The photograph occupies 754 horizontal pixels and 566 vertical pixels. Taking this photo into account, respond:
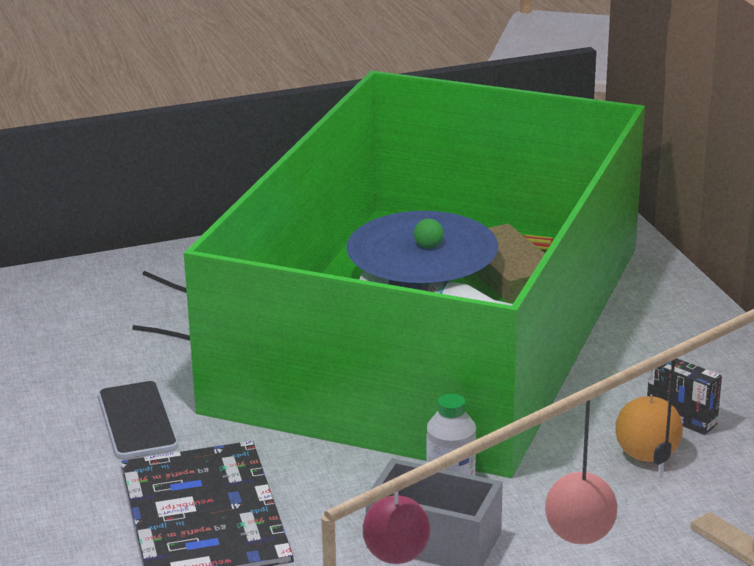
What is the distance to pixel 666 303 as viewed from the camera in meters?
2.32

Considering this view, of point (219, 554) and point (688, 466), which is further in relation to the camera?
point (688, 466)

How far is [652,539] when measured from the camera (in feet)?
6.13

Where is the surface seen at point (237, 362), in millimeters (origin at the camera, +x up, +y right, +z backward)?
(-94, -164, -2039)

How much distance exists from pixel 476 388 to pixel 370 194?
26.36 inches

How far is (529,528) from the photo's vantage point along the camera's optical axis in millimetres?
1887

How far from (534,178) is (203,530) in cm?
82.6

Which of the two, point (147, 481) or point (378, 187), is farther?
point (378, 187)

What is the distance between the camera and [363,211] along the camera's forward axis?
8.291 ft

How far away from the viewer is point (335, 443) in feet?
6.69

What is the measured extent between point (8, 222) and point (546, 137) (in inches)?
30.29

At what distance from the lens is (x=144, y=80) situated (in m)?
4.97

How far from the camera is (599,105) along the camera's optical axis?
2371 mm

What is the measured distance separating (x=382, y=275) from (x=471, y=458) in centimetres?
39.0

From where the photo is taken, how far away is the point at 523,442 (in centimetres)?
199.8

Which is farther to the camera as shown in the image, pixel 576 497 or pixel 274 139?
pixel 274 139

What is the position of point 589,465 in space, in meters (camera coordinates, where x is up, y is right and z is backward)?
(-0.210, 0.245, -1.992)

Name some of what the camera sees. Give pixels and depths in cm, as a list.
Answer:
- phone [137, 419]: 207.4 cm
- ball [581, 508]: 156.9 cm
